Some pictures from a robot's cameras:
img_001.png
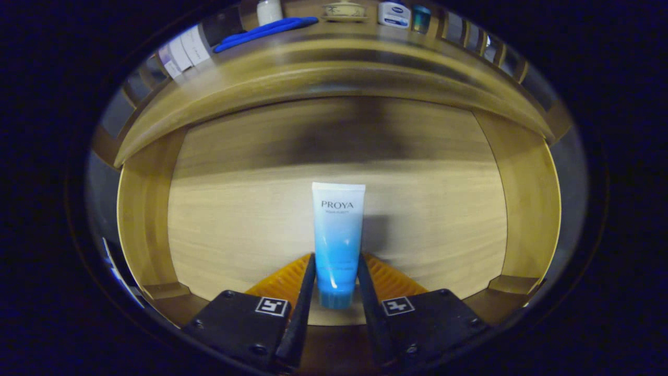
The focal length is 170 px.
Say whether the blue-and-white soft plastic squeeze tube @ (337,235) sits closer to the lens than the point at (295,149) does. yes
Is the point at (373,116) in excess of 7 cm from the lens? yes
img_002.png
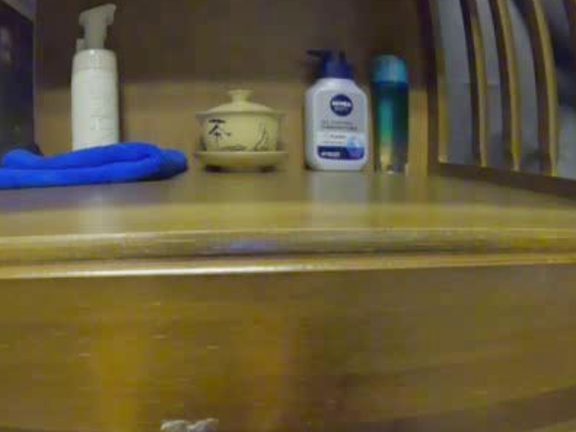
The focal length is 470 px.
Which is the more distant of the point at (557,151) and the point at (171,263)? The point at (557,151) is the farther one.
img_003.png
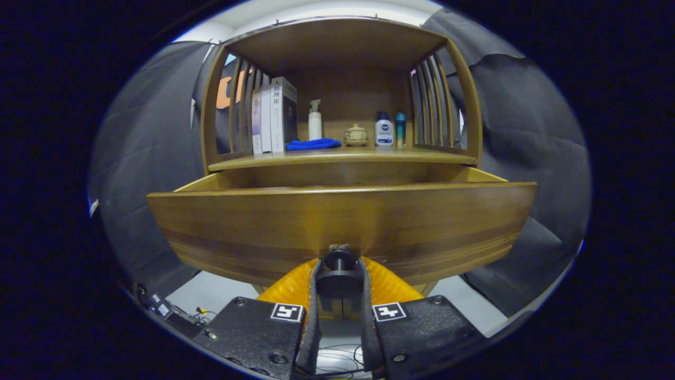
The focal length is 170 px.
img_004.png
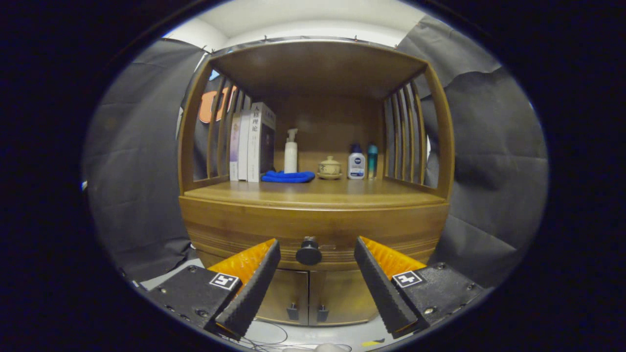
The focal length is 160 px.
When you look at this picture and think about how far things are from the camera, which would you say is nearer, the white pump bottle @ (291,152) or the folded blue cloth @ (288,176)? The folded blue cloth is closer to the camera.
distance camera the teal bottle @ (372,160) The teal bottle @ (372,160) sits about 56.6 cm away.
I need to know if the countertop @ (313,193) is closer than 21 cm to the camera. no
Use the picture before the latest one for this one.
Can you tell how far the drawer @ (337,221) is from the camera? The camera is 12.9 cm from the drawer @ (337,221).
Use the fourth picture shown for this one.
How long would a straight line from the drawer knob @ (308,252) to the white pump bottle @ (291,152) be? They're about 40.9 cm apart.
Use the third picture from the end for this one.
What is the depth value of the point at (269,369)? Its depth is about 12.2 cm.
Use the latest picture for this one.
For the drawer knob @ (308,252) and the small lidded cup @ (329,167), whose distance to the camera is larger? I think the small lidded cup.
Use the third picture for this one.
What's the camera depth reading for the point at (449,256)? I'd estimate 14.1 cm.
